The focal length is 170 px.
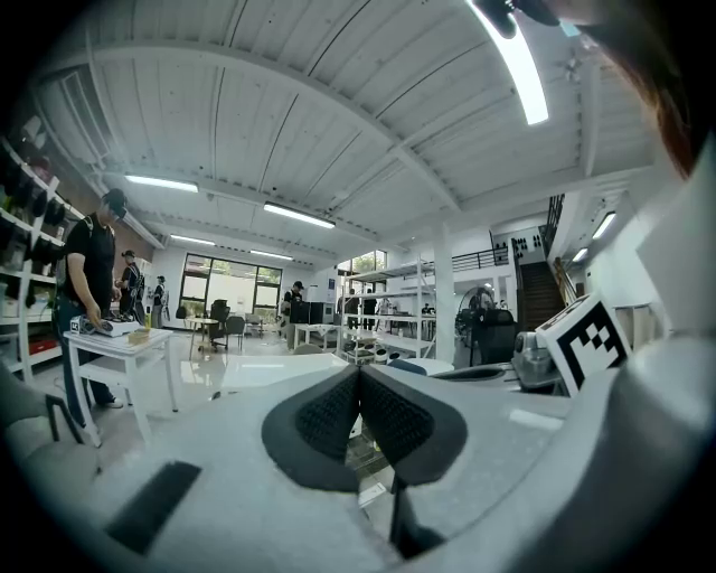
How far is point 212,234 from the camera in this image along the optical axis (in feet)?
10.870

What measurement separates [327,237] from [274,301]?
2.549m

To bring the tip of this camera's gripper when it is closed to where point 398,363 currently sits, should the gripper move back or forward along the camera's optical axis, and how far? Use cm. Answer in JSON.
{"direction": "forward", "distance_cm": 87.3}

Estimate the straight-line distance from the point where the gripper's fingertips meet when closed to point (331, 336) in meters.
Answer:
4.198

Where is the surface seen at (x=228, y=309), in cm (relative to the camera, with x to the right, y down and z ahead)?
(-292.5, 65.0, 324.1)

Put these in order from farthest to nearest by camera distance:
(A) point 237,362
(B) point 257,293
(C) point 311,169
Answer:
(B) point 257,293, (C) point 311,169, (A) point 237,362

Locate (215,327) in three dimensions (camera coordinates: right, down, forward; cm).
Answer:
(-305.8, 99.9, 290.9)

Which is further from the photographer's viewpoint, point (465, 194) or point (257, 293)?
point (257, 293)

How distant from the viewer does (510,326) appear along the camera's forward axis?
143.6cm

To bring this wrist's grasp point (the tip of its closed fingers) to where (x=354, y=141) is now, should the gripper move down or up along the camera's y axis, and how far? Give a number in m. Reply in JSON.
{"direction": "up", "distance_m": 1.648}

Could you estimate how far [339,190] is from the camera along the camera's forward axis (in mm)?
2114

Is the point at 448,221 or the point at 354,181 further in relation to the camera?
the point at 448,221

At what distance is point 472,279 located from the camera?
20.021 ft

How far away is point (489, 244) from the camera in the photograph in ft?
17.563

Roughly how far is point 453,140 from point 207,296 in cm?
620.9

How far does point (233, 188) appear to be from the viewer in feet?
6.845

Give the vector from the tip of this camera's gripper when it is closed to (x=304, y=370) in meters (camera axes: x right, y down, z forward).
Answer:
(-0.177, 0.233, 0.374)

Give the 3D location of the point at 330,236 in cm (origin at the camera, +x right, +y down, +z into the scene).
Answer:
(-70.5, -112.0, 417.0)

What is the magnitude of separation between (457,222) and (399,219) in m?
1.110

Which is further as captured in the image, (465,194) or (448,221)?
(448,221)

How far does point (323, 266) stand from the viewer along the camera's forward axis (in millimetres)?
5338

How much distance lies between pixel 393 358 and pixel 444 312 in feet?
3.748

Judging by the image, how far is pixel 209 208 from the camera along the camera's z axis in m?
2.636

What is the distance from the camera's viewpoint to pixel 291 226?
3.657 metres

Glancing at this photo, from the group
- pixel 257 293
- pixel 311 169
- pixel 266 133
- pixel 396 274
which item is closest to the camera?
pixel 266 133

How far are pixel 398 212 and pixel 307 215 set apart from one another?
1.669m

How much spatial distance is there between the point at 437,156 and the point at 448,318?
2305mm
